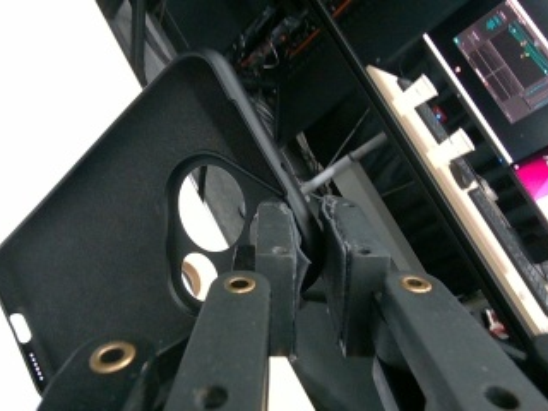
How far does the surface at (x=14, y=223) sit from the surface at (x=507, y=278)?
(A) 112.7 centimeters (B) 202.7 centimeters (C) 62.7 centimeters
(A)

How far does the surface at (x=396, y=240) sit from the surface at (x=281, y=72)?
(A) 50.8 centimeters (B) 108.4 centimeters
(B)

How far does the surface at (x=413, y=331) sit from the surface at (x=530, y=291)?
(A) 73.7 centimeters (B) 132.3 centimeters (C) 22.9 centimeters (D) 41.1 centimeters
(B)

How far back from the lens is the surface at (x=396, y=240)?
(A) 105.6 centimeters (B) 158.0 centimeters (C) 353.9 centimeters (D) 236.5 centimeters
(B)

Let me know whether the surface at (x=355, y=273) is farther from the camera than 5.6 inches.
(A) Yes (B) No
(B)

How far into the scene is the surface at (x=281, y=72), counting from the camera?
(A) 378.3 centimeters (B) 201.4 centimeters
(B)

